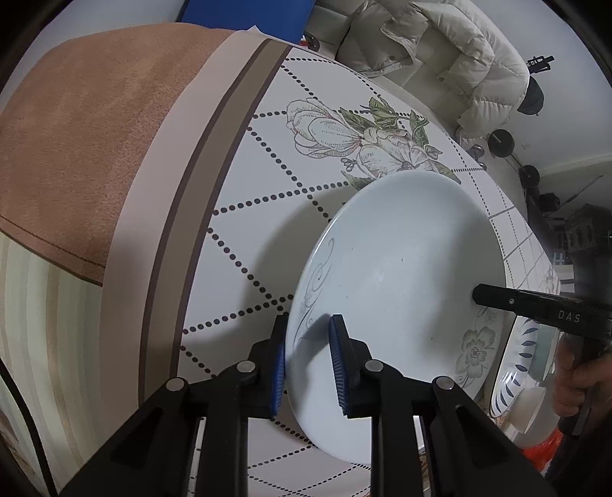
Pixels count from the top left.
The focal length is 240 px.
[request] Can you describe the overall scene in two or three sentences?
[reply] A white plate lies on a tablecloth, with dark gripper fingers in front of it. On the right, a hand holds a dark device, with more white dishware nearby. A pale puffy jacket and other items can be seen in the background.
[request] Which has the larger distance to the camera, the spot at (x=372, y=319) or the spot at (x=177, y=345)? Tell me briefly.
[reply] The spot at (x=372, y=319).
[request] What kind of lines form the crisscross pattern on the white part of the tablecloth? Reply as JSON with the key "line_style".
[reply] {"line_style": "dotted"}
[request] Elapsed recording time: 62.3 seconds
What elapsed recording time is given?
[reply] The elapsed recording time is 62.3 seconds.
[request] Pick the farther one: the spot at (x=217, y=279) or the white deep plate near (x=401, y=275). Answer in a sentence.
[reply] It's the white deep plate near (x=401, y=275).
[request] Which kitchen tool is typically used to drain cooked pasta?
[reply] A colander is typically used to drain cooked pasta.
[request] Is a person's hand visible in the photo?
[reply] Yes, on the right side.
